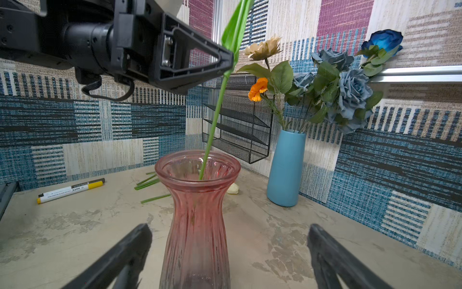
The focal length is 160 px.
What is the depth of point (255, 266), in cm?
31.3
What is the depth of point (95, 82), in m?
0.21
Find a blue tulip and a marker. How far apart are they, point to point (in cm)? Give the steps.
Blue tulip: pixel (387, 39), depth ~ 37.7 cm
Marker: pixel (60, 193), depth ~ 45.3 cm
Gap in the image plane ~ 91.3 cm
Depth gap = 45.3 - 37.7 = 7.6 cm
Straight-line distance = sqrt(gap in the image plane**2 + depth gap**2) = sqrt(91.3**2 + 7.6**2) = 91.6 cm
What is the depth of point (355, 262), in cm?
6.5
